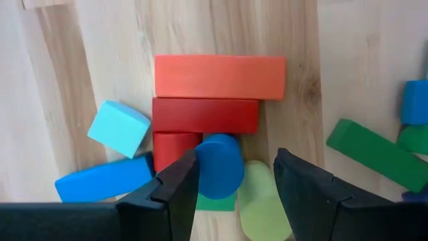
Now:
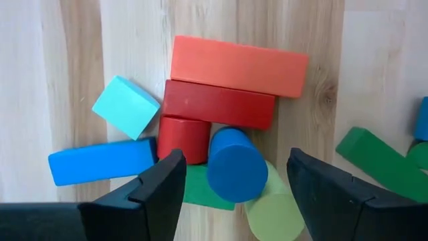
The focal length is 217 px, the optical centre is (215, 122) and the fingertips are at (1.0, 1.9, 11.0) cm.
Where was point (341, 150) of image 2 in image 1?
[331, 142]
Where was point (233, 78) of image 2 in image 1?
[216, 89]
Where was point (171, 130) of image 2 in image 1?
[164, 144]
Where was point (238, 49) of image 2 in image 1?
[217, 60]
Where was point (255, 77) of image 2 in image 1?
[237, 85]
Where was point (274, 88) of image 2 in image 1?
[257, 93]
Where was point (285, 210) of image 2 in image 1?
[275, 210]
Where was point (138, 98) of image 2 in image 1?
[128, 119]
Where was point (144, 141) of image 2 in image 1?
[140, 158]
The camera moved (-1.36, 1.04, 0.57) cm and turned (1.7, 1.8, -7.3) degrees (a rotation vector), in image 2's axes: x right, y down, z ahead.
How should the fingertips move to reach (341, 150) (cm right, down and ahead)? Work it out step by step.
Match in image 1: (331, 142)
Lens distortion: small
Without the rotation = (331, 142) rotated by (-1.7, -1.8, 7.3) degrees = (319, 162)
Disparity in x = 319 - 341 = -22 px
Pixels from centre = 319 - 215 = 104 px
Depth = (focal length * move right - pixels from centre * move ahead) / disparity = (217 * (-1.36) - 104 * 0.57) / (-22) = (-295.12 - 59.28) / (-22) = -354.4 / (-22) = 16.1 cm
Right of the camera = (x - centre x) * depth / focal length = (341 - 215) * 16.1 / 217 = 9.3 cm
Down from the camera = (y - centre y) * depth / focal length = (150 - 122) * 16.1 / 217 = 2.1 cm
From the fingertips = (right, down, depth) - fingertips = (9.3, 2.1, 16.1) - (1.0, 1.9, 11.0) = (8.3, 0.2, 5.1) cm
Between the fingers? no
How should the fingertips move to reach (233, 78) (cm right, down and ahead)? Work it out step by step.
Match in image 1: (216, 89)
Lens distortion: small
Without the rotation = (216, 89) rotated by (-1.7, -1.8, 7.3) degrees = (213, 96)
Disparity in x = 213 - 233 = -20 px
Pixels from centre = 213 - 215 = -2 px
Depth = (focal length * move right - pixels from centre * move ahead) / disparity = (217 * (-1.36) - (-2) * 0.57) / (-20) = (-295.12 - (-1.14)) / (-20) = -293.98 / (-20) = 14.7 cm
Right of the camera = (x - centre x) * depth / focal length = (233 - 215) * 14.7 / 217 = 1.2 cm
Down from the camera = (y - centre y) * depth / focal length = (78 - 122) * 14.7 / 217 = -3.0 cm
From the fingertips = (right, down, depth) - fingertips = (1.2, -3.0, 14.7) - (1.0, 1.9, 11.0) = (0.2, -4.9, 3.7) cm
Between the fingers? no
